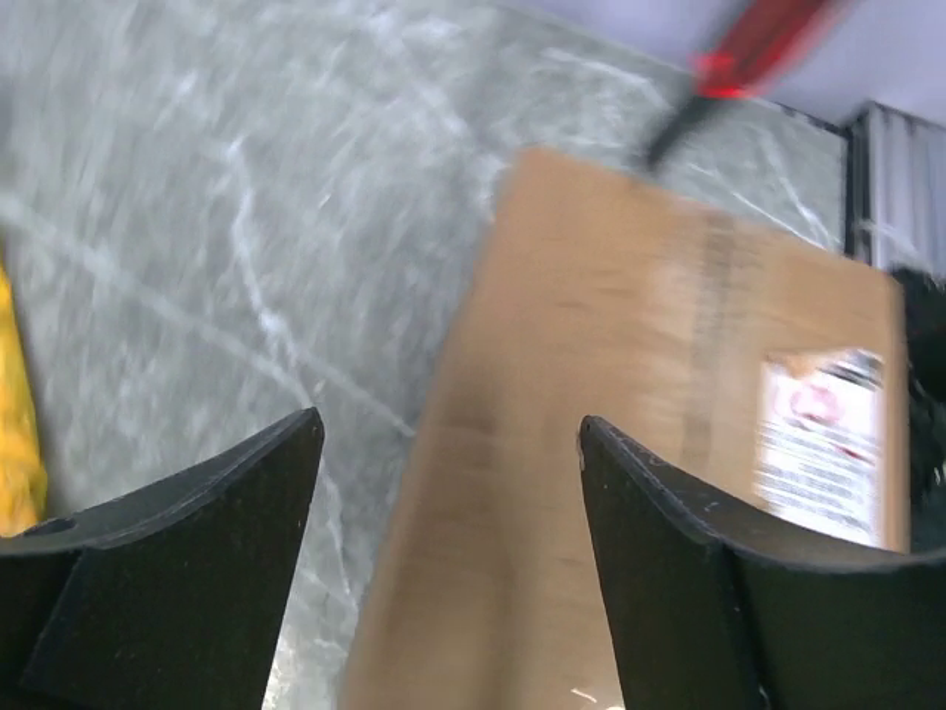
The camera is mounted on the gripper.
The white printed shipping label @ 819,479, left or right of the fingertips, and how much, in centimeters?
13.9 cm to the right
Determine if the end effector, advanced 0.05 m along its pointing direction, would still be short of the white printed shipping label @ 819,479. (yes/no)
no
